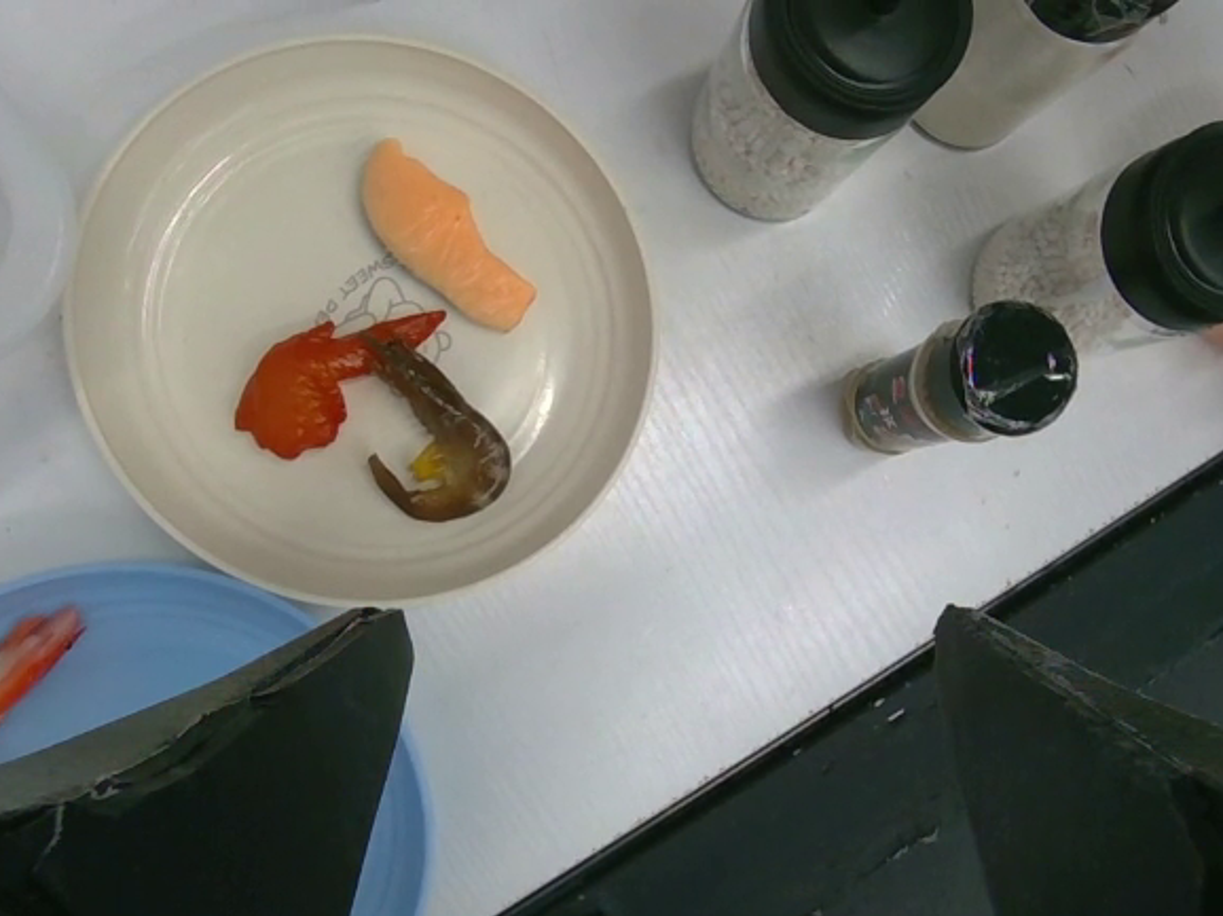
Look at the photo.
How distant is the curled brown shrimp at (462,464) from the smooth blue plate at (180,625) (inches)? A rough figure will do. Number only. 5
Does the cream plate at (231,252) stretch wider than 4 inches? (yes/no) Yes.
What's the distance from my viewpoint to the curled brown shrimp (inches)? A rough figure will do. Number only. 13
How far back from the lens is the smooth blue plate at (180,625) (inches)? A rough figure will do. Number only. 13
